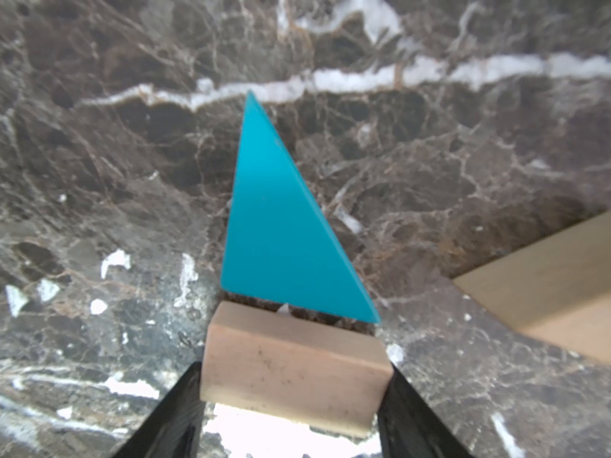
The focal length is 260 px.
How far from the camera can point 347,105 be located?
79mm

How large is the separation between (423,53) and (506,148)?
40mm

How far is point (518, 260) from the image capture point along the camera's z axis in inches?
3.61

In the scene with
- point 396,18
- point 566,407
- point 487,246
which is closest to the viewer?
point 396,18

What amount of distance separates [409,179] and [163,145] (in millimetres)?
79

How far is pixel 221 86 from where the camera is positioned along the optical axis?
0.246ft

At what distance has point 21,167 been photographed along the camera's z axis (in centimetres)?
7.6

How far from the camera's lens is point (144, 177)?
0.080m

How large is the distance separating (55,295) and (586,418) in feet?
0.741

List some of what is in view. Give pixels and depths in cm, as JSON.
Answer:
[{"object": "tan triangle", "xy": [579, 285], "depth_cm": 7.4}, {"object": "teal triangle", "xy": [273, 222], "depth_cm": 5.6}]

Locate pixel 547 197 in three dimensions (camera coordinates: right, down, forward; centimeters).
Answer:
(8.1, -1.0, 9.3)

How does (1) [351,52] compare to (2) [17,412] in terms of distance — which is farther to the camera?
(2) [17,412]

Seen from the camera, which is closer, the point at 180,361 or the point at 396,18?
the point at 396,18

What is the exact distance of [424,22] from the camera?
0.076m

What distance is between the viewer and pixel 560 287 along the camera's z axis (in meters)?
0.075

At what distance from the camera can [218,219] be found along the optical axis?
0.281 ft

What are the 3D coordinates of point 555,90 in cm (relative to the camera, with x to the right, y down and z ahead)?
(7.6, -4.0, 8.4)

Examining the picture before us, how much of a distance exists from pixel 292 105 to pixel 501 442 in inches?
6.41
